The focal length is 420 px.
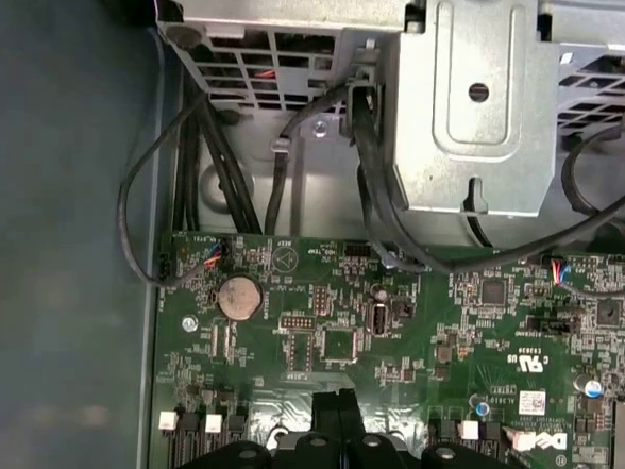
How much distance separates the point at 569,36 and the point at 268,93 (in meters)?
0.12

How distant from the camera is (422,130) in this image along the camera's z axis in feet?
0.41

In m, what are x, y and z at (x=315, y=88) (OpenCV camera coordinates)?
(0.001, -0.062, 0.178)

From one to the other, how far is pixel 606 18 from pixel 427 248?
11.2 centimetres

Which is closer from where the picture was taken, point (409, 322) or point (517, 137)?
point (517, 137)

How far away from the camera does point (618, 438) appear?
202 millimetres

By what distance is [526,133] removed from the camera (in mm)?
124

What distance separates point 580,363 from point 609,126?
4.58 inches

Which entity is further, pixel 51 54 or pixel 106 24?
pixel 106 24

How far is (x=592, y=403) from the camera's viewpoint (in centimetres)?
20.1

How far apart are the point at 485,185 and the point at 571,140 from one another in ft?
0.45

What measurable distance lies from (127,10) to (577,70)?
15.9cm

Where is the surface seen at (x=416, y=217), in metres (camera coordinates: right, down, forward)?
(0.054, -0.009, 0.220)

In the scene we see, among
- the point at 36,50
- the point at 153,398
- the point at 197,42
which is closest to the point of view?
the point at 36,50

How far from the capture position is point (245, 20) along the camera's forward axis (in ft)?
0.41

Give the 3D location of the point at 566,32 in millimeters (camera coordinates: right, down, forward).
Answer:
(77, -61, 127)

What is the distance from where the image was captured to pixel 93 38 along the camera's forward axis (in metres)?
0.14

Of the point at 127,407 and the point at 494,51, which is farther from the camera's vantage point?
the point at 127,407

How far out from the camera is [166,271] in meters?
0.19

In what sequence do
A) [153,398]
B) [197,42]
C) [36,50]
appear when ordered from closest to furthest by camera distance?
[36,50]
[197,42]
[153,398]

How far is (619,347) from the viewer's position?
206 mm

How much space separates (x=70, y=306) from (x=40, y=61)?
72 millimetres

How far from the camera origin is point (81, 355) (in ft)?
0.46
